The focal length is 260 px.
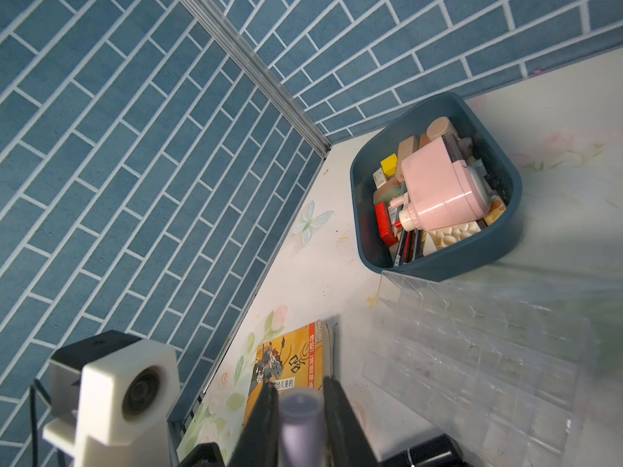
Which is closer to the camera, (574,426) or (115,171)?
(574,426)

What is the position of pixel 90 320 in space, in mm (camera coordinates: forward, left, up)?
(445, 401, -148)

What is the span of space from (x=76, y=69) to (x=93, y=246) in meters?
0.285

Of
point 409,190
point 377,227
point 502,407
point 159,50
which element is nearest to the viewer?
point 502,407

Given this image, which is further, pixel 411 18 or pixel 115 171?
pixel 115 171

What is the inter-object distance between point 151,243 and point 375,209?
1.402 feet

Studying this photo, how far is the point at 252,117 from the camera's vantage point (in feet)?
2.040

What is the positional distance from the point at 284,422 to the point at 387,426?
0.787ft

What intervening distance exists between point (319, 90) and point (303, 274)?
0.387m

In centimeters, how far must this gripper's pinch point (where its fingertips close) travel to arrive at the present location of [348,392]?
24.6

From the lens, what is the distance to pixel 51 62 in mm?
413

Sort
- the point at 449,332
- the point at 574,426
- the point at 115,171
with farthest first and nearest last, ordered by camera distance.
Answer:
the point at 115,171 → the point at 449,332 → the point at 574,426

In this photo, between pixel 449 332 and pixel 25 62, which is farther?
pixel 25 62

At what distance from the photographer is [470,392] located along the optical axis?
23.2cm

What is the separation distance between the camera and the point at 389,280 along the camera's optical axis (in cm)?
34.4

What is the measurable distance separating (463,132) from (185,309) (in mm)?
572

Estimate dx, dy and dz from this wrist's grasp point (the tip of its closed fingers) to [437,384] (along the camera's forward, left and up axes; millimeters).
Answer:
(157, -123, -78)

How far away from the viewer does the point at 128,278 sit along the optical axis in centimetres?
47.8

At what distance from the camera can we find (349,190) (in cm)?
51.2

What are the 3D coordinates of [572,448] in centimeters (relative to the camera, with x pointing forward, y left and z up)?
(18.2, -17.3, -13.4)

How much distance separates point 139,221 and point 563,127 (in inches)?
25.03

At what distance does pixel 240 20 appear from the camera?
54.2cm

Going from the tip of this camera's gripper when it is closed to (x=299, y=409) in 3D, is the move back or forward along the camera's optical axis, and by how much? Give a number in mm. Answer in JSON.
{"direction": "back", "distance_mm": 17}

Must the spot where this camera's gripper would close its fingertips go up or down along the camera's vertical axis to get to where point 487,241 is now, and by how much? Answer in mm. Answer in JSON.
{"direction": "up", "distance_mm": 46}

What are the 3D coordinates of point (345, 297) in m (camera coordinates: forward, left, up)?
(0.381, -0.049, -0.088)

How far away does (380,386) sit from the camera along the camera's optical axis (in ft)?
0.916

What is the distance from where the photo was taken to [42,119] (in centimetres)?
40.5
